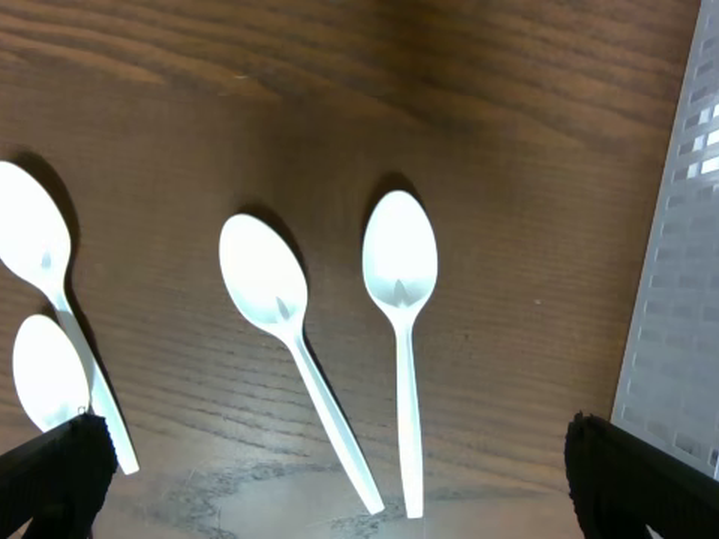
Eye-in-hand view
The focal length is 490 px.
I'd like the distance from the camera to the white spoon located at [48, 367].
A. 0.24 metres
B. 0.35 metres
A. 0.24 metres
Relative to where the hand is now, is the white spoon located at [48, 367] left or right?
A. left
B. right
A. left
